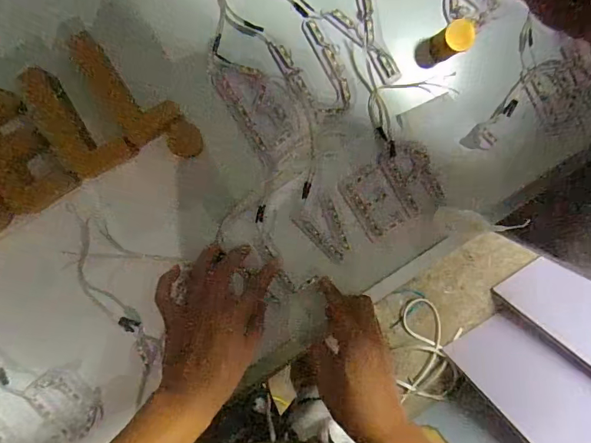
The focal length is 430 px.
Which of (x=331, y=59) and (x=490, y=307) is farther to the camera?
(x=490, y=307)

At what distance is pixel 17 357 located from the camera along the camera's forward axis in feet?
1.495

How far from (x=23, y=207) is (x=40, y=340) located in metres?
0.144

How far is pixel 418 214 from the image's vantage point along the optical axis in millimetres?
502

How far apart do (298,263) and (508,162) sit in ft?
0.934

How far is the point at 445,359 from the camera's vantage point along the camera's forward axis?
1341mm

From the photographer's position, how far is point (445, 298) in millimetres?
1339

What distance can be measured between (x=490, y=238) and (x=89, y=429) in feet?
3.876

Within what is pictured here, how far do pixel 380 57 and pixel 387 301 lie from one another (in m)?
0.953

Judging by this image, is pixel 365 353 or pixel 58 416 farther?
pixel 58 416

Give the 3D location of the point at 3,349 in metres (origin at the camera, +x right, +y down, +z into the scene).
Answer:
(-0.312, 0.137, 0.456)

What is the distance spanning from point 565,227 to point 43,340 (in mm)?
676

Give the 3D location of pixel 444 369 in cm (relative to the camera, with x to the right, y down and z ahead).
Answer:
(46.6, 46.2, 133.8)

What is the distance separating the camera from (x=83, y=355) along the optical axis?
46.3 centimetres

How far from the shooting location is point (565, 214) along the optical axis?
1.956 ft

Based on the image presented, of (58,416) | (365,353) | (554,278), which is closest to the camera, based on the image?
(365,353)

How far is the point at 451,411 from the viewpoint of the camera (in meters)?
1.299

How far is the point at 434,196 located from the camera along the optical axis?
1.653ft

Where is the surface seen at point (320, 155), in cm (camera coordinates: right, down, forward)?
(2.8, -7.4, 48.0)

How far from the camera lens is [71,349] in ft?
1.515

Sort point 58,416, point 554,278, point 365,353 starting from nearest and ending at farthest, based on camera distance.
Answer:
point 365,353
point 58,416
point 554,278

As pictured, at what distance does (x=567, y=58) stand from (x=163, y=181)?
0.490 m
